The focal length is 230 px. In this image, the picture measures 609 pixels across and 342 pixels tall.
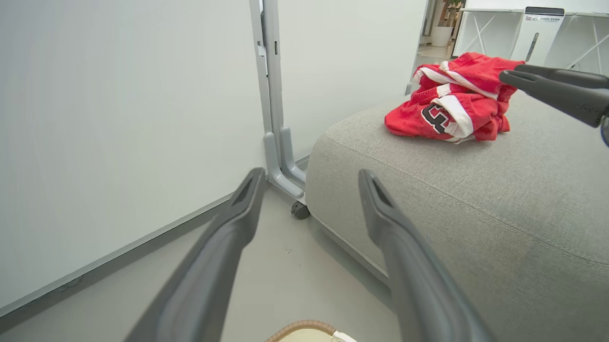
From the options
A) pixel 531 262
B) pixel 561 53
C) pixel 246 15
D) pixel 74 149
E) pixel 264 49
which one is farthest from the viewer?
pixel 561 53

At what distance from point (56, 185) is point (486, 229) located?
748 mm

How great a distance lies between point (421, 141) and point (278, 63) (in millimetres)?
464

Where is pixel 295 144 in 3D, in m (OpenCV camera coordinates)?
(-0.035, -0.073, 0.869)

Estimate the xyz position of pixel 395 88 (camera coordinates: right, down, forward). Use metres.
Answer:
(0.475, -0.397, 1.227)

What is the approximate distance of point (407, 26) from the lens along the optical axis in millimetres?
1092

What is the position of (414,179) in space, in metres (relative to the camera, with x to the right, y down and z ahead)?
(0.182, 0.027, 0.387)

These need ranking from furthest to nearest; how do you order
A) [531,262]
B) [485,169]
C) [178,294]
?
[485,169] > [531,262] > [178,294]

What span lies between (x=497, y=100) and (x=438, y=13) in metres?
4.681

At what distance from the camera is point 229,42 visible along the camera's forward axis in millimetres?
567

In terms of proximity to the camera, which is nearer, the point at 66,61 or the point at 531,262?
the point at 531,262

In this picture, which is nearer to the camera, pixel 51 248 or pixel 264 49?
pixel 51 248

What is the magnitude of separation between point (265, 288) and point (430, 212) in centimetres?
41.9

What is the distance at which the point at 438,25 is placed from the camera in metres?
3.928

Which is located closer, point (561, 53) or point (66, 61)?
point (66, 61)

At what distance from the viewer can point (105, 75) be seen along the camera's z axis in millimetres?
426

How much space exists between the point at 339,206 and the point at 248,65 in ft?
1.446

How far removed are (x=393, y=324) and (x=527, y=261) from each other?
0.316 m

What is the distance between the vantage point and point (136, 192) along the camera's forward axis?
543mm

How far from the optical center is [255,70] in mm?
647

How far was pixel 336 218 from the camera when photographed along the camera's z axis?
530mm

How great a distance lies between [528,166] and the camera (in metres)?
0.360

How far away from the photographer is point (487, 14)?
2687 millimetres
